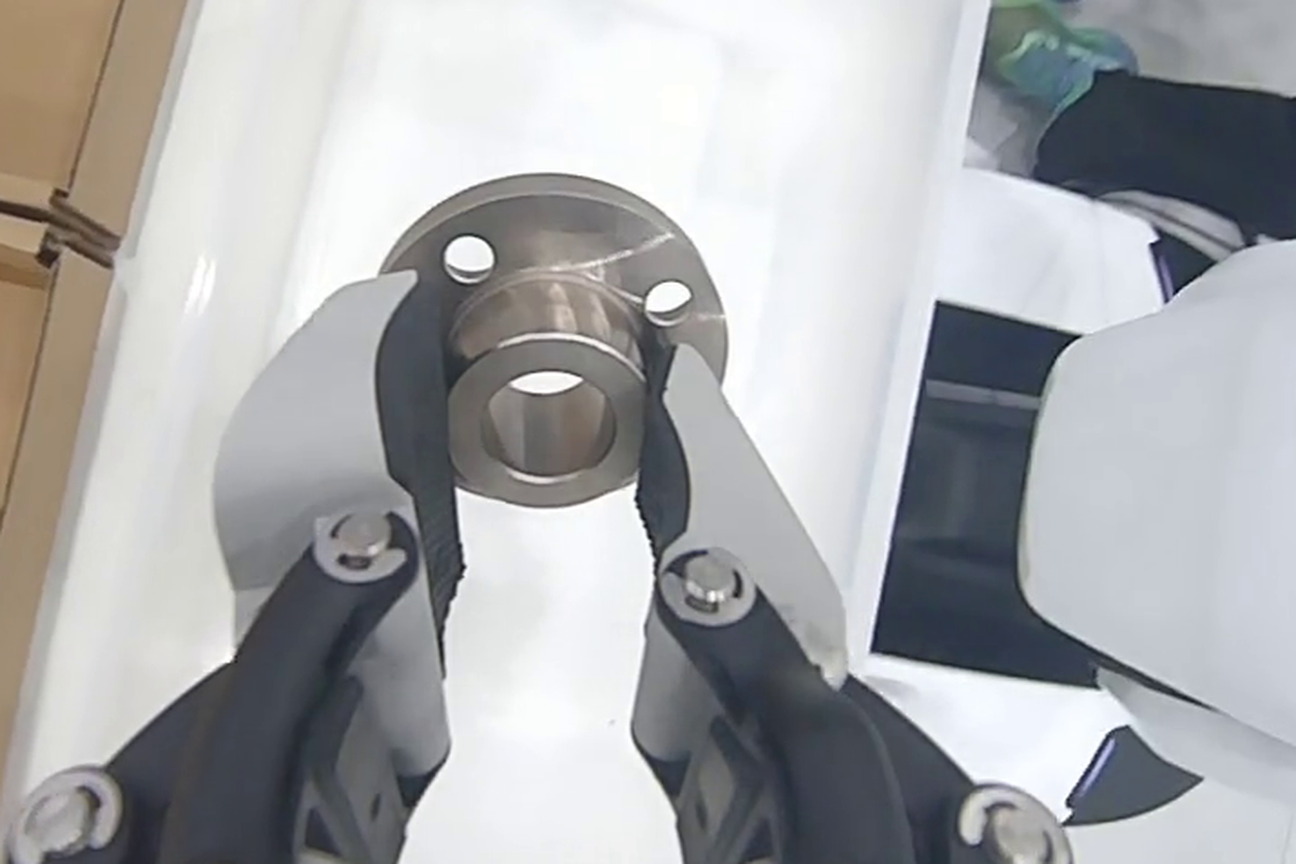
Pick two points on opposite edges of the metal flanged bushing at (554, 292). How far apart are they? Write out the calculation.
Physical span ≈ 4.8 cm
Edges: (515, 177), (621, 486)
Apparent span = √((621 − 515)² + (486 − 177)²) = 327 px
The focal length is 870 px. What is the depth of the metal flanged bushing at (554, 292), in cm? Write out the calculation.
Distance from the camera = focal length × physical span ÷ apparent span = 870 × 4.8 ÷ 327 = 12.8 cm
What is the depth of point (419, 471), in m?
0.104
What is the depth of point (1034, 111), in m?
1.130
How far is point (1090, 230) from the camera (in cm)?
77.1
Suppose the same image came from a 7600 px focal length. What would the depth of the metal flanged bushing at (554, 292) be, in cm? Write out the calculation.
Distance from the camera = focal length × physical span ÷ apparent span = 7600 × 4.8 ÷ 327 = 111.6 cm
